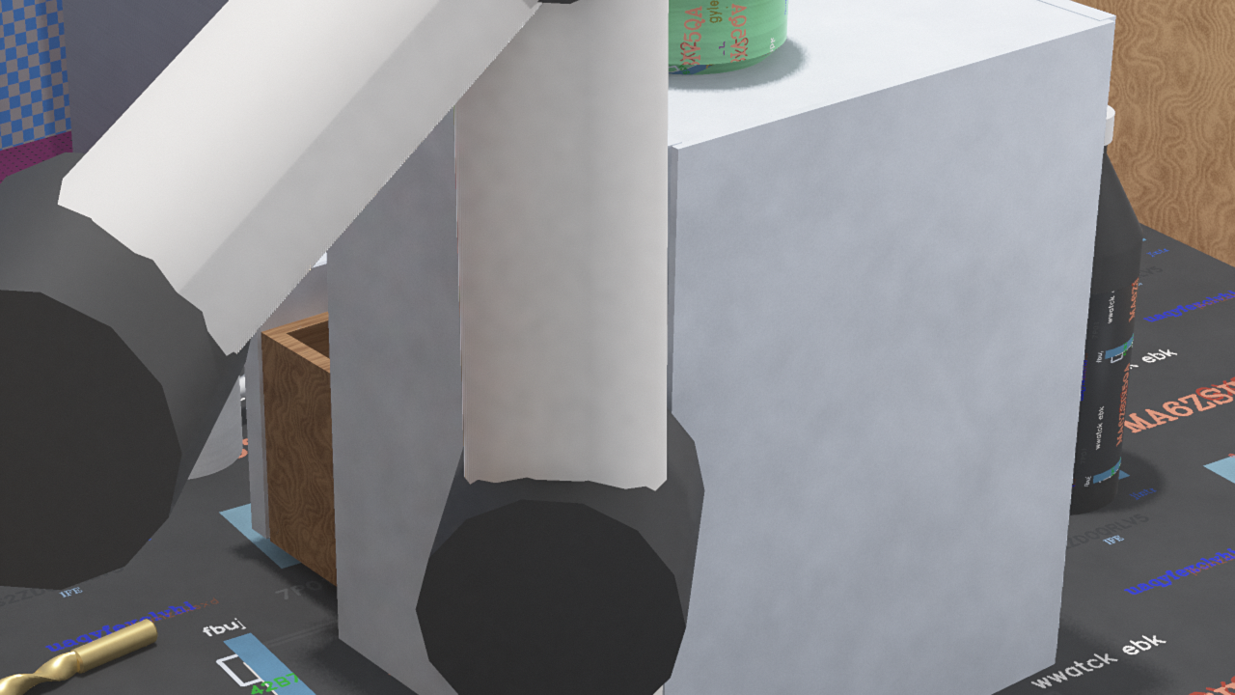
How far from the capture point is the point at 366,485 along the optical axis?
3.893 feet

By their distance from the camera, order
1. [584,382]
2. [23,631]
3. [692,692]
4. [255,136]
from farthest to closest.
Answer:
[23,631], [692,692], [584,382], [255,136]

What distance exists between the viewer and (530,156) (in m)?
0.874

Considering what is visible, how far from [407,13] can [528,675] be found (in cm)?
24.8

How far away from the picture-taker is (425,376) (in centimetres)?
112.8

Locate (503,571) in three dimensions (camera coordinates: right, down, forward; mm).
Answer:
(-37, 73, 921)

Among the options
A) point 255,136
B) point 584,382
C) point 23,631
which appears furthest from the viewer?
point 23,631

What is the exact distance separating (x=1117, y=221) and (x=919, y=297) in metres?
0.249

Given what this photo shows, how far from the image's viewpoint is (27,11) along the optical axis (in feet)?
12.214

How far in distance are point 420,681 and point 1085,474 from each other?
35.2cm

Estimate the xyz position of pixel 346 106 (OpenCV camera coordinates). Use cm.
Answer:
(-7.6, -6.7, 78.8)

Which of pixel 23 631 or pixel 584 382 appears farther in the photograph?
pixel 23 631

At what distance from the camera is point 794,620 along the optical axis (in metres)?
1.101

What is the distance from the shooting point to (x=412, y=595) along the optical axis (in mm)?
1181

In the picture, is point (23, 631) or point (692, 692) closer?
point (692, 692)

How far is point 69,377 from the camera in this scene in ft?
2.388

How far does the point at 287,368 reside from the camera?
49.01 inches

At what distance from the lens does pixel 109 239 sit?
758 mm

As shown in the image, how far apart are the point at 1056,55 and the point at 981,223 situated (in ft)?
0.232

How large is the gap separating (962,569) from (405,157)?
1.384 feet

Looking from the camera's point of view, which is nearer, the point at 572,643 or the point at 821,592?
the point at 572,643

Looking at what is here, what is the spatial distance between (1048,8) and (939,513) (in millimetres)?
207

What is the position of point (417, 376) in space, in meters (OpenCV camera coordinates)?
(-0.081, 0.012, 1.133)
